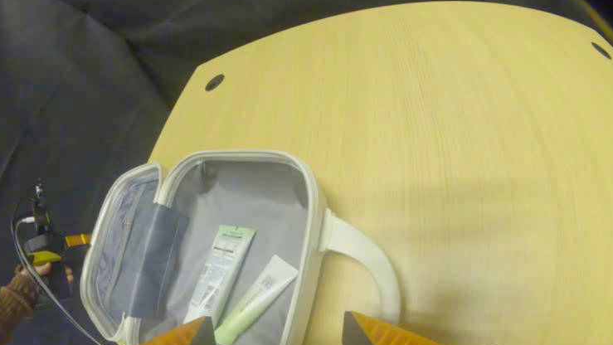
Prompt: is the spot at (145, 286) nearer to camera compared to the spot at (474, 225)
(yes/no)
Response: no

Prompt: Looking at this photo, what's the depth of the smooth wooden table at (445, 148)?
Response: approximately 244mm

Prompt: Identify the one closer to the camera: the spot at (158, 206) or the spot at (320, 313).
Response: the spot at (320, 313)

Prompt: Estimate depth: the spot at (350, 274).
Response: approximately 226mm

Prompt: Which sits closer to the camera, the spot at (309, 17) or the spot at (303, 145), in this frame?
Response: the spot at (303, 145)

